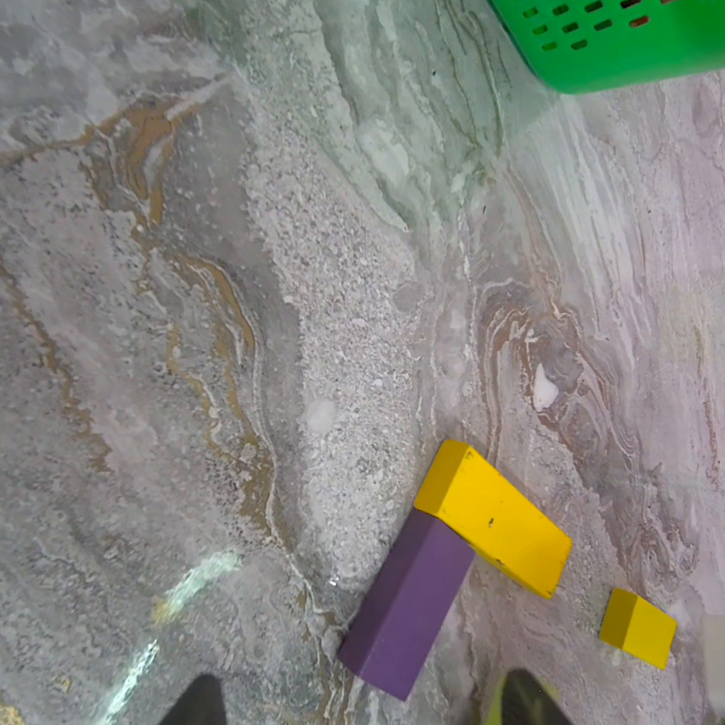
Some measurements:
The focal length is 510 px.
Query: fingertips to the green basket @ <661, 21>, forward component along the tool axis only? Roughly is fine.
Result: 14 centimeters.
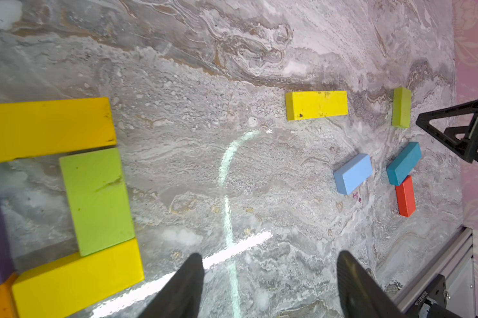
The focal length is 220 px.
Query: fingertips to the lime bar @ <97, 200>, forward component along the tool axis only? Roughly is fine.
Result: 5 centimeters.
